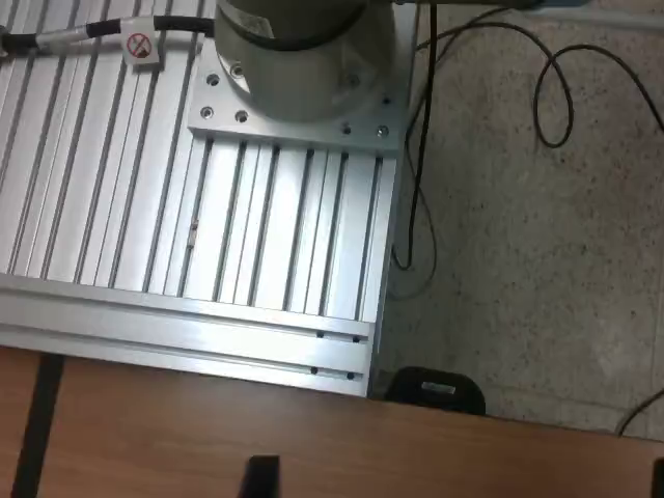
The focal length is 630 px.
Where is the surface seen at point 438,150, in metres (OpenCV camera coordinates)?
(0.235, -0.219, 1.389)

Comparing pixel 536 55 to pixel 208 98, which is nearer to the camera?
pixel 208 98

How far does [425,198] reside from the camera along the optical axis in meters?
1.37

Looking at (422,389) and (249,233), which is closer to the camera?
(249,233)

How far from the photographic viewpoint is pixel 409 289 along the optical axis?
1325 mm

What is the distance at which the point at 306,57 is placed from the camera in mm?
465

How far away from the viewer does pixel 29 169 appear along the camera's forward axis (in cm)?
58.0

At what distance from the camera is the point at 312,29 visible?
0.43m

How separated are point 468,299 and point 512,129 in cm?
38.8

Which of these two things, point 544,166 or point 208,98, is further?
point 544,166

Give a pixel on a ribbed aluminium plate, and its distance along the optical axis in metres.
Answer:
[206,238], 0.550 metres

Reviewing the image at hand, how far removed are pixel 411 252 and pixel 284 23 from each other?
931mm

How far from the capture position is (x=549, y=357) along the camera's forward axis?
1.27m

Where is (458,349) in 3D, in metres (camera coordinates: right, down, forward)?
(0.259, 0.200, 1.292)

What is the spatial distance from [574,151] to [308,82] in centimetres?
102.4

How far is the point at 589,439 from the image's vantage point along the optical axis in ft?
1.77

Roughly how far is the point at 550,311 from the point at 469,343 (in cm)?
17.6

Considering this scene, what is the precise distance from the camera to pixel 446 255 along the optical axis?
1335 millimetres
